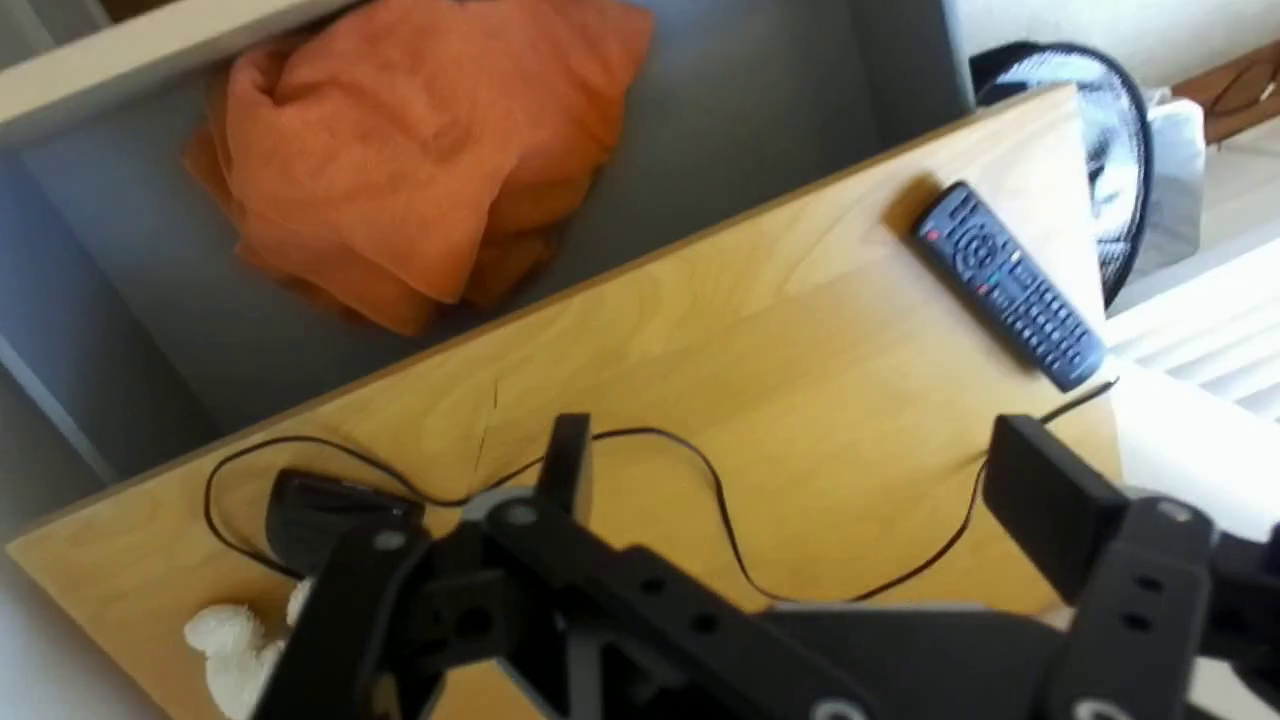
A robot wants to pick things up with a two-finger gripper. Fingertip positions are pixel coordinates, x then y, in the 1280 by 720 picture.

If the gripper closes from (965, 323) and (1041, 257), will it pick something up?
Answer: Yes

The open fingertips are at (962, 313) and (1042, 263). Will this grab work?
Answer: Yes

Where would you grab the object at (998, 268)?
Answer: [[968, 324], [1038, 254]]

